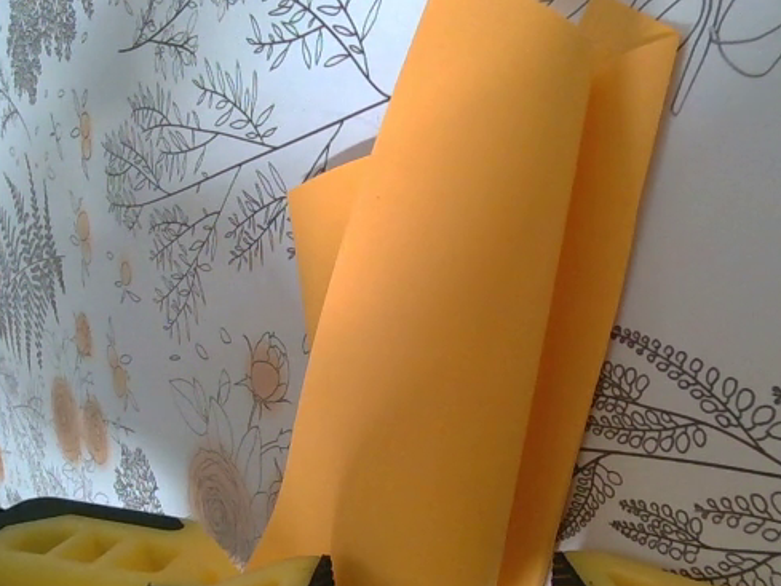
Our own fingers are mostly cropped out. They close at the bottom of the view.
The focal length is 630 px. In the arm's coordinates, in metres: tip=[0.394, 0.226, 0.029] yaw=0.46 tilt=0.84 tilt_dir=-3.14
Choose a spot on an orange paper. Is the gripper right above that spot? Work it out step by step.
Orange paper: at (467, 348)
Spot straight below the gripper: (445, 581)
Offset right in the picture ≈ 0.005 m
Offset up in the picture ≈ 0.035 m
Picture right, in the arm's axes = (cos(yaw), sin(yaw)) = (cos(0.46), sin(0.46)) = (0.896, 0.444)
Picture up, in the arm's axes = (-sin(yaw), cos(yaw)) = (-0.444, 0.896)
Move = offset right × picture right + offset up × picture up = 0.005 × (0.896, 0.444) + 0.035 × (-0.444, 0.896) = (-0.011, 0.034) m
Goal = tip + move = (0.394, 0.226) + (-0.011, 0.034) = (0.383, 0.260) m
Length of the move = √((-0.011)² + 0.034²) = 0.036 m
Lined up (within 0.02 m)? 0.036 ≥ 0.02, so no
